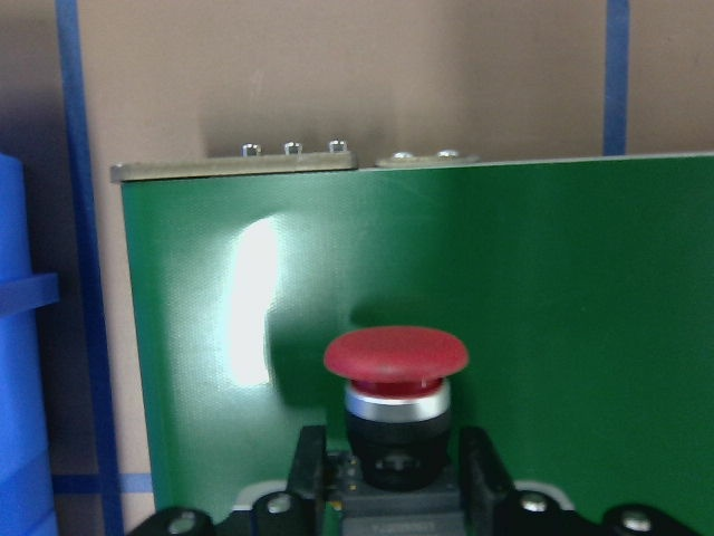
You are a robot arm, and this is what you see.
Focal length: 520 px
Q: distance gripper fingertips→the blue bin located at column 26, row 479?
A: Around 18.1 cm to the blue bin located at column 26, row 479.
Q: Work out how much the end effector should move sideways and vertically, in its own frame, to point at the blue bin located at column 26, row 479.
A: In the end effector's frame, pointing the fingers straight at the blue bin located at column 26, row 479 calls for a shift of 16.3 cm to the left and 4.5 cm down.
